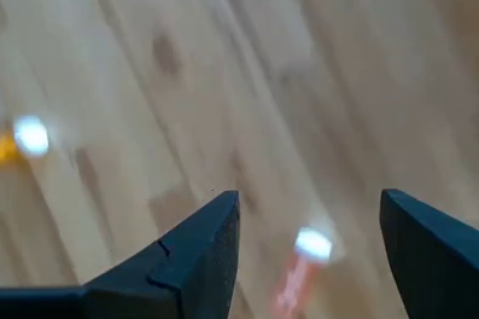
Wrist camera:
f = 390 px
Prompt: Let me know the depth of the salmon-red bottle at pixel 298,265. Use centimetres.
Response: The z-distance from the camera to the salmon-red bottle at pixel 298,265 is 29.7 cm.

